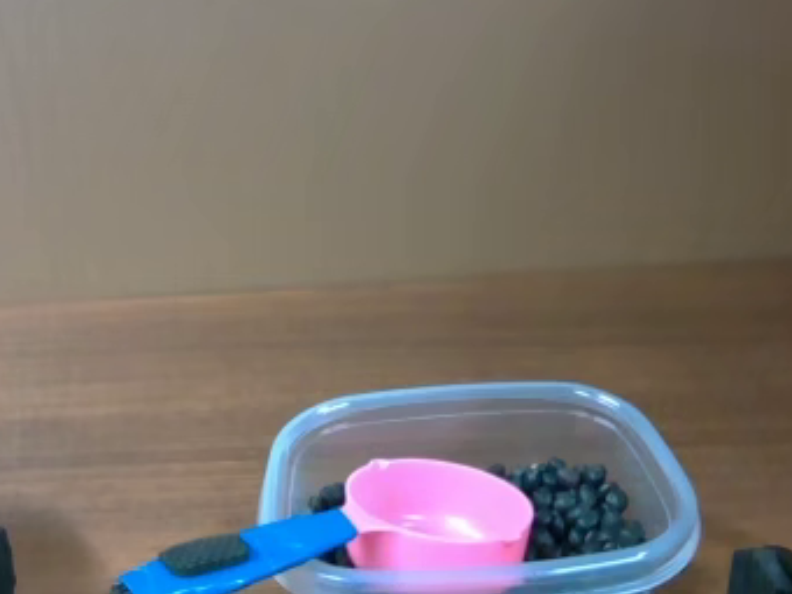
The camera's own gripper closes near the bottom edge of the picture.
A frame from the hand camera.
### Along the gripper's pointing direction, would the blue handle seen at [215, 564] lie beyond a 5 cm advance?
Yes.

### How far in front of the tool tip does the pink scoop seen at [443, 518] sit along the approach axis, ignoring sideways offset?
17.6 cm.

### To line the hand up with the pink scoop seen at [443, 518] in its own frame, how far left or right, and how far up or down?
Right 2.5 cm, down 13.9 cm.

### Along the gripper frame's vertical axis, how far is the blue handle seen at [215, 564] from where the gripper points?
Down 9.5 cm.

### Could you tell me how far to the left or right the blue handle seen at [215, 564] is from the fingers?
Left 5.0 cm.

